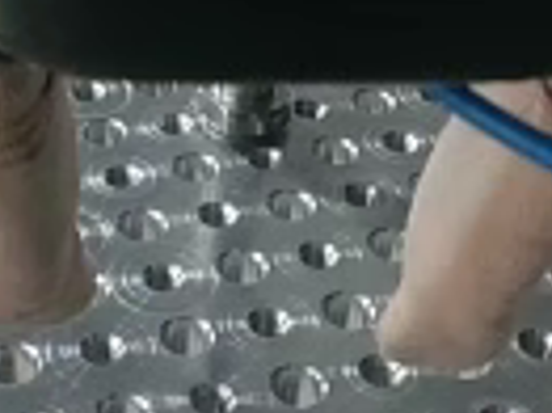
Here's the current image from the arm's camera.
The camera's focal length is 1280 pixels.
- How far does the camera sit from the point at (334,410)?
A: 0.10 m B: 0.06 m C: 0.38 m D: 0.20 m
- D
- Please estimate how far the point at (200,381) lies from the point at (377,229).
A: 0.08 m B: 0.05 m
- B
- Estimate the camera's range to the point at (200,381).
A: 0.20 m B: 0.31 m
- A
